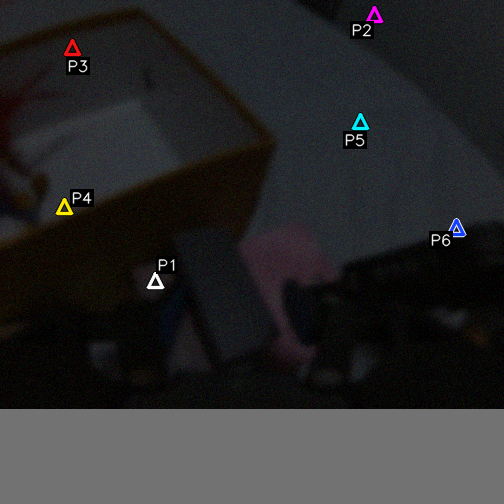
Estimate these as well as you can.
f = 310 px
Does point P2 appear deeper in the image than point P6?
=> Yes
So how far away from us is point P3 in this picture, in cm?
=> Roughly 23.1 centimetres
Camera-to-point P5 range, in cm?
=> Roughly 42.4 centimetres
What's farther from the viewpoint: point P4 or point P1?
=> Point P4
